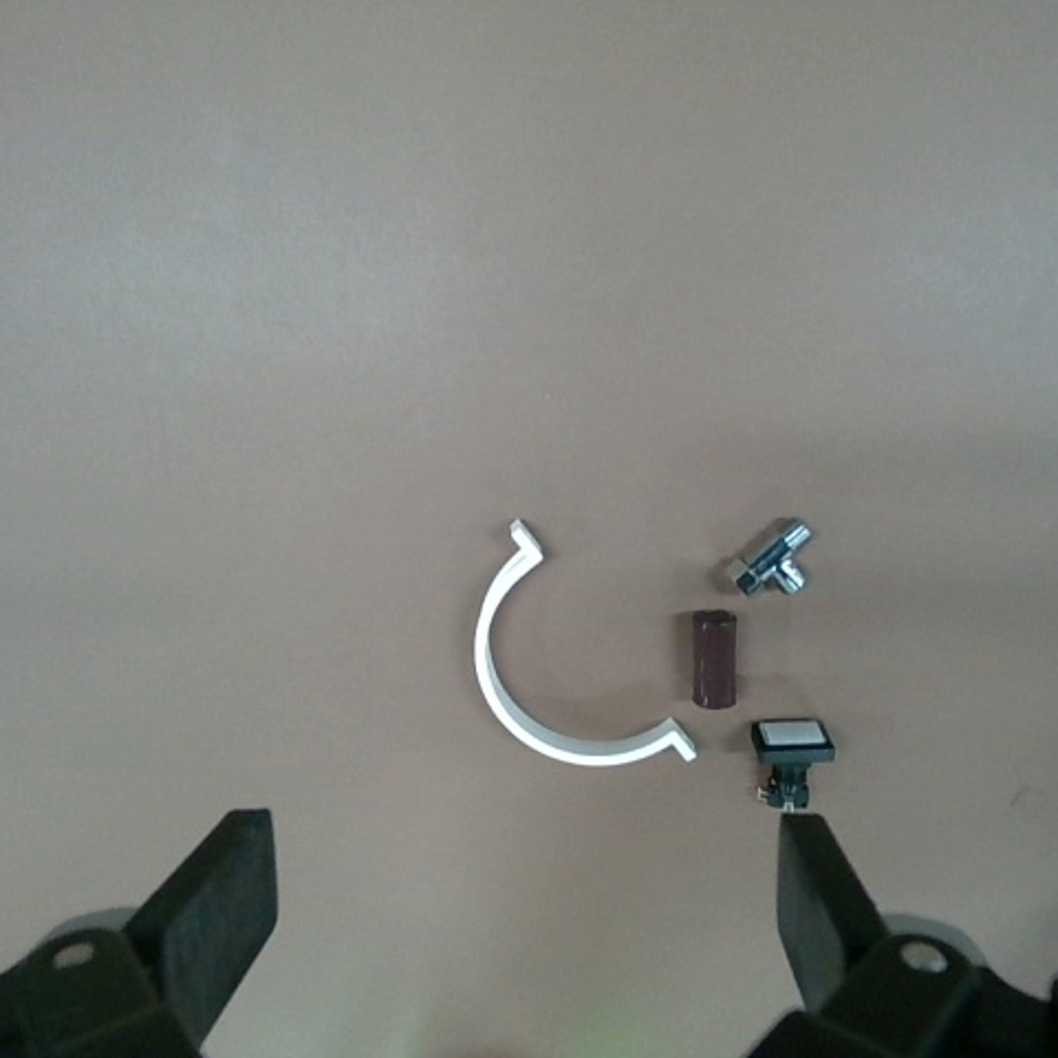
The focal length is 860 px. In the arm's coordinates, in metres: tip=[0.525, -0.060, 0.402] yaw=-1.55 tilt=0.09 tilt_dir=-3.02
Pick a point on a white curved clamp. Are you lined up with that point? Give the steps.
White curved clamp: at (668, 737)
Where the gripper would land: (558, 524)
Offset right in the image ≈ 0.071 m
Offset up in the image ≈ -0.147 m
Image right, in the arm's axes = (cos(yaw), sin(yaw)) = (cos(-1.55), sin(-1.55)) = (0.021, -1.000)
Image up, in the arm's axes = (-sin(yaw), cos(yaw)) = (1.000, 0.021)
Move = offset right × image right + offset up × image up = 0.071 × (0.021, -1.000) + (-0.147) × (1.000, 0.021) = (-0.146, -0.074) m
New position = tip + move = (0.525, -0.060) + (-0.146, -0.074) = (0.379, -0.134) m
Distance to move = √((-0.146)² + (-0.074)²) = 0.164 m
Lined up (within 0.02 m)? 0.164 ≥ 0.02, so no
